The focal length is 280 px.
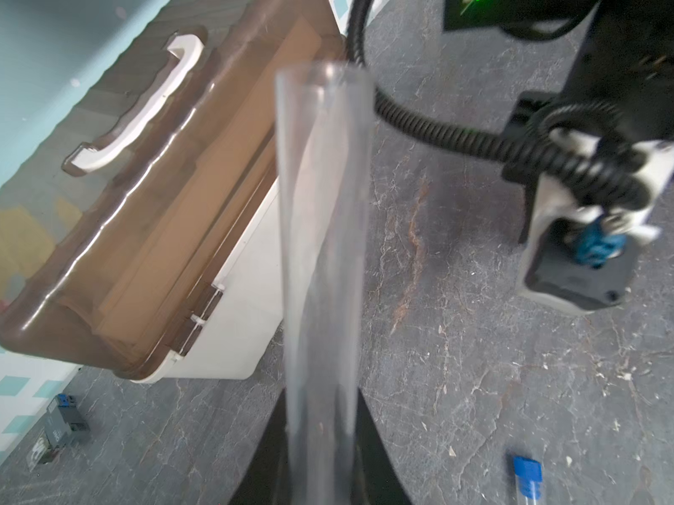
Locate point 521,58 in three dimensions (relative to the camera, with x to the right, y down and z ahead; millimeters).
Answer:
(238, -237, 377)

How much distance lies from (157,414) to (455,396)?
0.33 metres

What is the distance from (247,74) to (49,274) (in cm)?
16.7

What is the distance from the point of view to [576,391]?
226 mm

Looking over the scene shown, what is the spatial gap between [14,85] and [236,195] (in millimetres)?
288

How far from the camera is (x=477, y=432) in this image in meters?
0.23

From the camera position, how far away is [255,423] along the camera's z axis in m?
0.29

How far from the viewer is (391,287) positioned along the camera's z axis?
0.30 metres

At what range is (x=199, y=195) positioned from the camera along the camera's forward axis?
0.20 m

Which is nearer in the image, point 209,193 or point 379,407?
point 209,193

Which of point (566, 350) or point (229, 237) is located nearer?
point (229, 237)

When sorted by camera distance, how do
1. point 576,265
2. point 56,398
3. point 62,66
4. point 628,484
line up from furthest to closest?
point 56,398
point 62,66
point 628,484
point 576,265

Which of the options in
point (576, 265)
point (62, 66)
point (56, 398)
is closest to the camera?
point (576, 265)

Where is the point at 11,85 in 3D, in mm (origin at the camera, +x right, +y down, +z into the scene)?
(-340, -163, 269)

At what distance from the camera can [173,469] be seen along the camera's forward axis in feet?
0.97

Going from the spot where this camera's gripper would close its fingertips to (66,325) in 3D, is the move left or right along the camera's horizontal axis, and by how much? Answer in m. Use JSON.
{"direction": "left", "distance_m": 0.143}

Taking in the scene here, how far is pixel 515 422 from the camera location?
0.23m

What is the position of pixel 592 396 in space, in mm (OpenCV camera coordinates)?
(187, 99, 222)

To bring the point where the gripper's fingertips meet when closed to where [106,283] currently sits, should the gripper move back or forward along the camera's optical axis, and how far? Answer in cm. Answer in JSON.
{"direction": "forward", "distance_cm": 6.3}

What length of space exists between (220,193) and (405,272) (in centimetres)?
19.7

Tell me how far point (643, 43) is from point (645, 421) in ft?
0.73

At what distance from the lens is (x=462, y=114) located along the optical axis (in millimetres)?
370

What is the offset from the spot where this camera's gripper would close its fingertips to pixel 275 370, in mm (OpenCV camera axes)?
(-61, 72, 210)

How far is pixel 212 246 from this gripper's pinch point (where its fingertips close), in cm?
15.5

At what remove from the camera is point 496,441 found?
0.23 m

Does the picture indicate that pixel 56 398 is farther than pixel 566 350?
Yes

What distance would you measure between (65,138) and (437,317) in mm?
347
